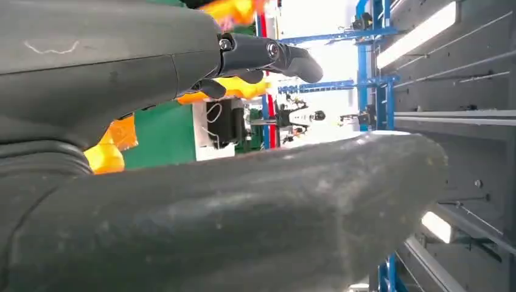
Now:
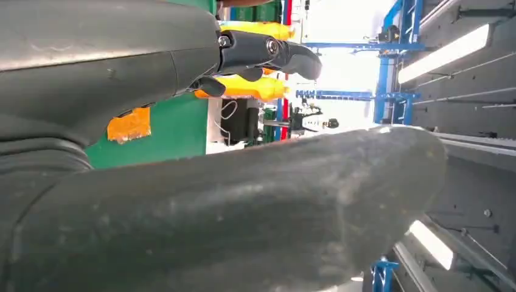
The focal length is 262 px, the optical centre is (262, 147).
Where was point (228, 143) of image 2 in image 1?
[218, 146]
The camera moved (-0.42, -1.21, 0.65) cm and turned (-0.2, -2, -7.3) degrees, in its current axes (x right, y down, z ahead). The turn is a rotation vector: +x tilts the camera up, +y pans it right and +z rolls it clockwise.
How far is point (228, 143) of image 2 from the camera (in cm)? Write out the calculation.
Match in image 1: (218, 146)
Lens distortion: small
With the camera's turn undone = (218, 146) rotated by (0.2, 2, 7.3) degrees = (228, 140)
Disparity in y = 140 − 143 = -3 px, too small to triangulate
Depth ≈ 98.9 cm
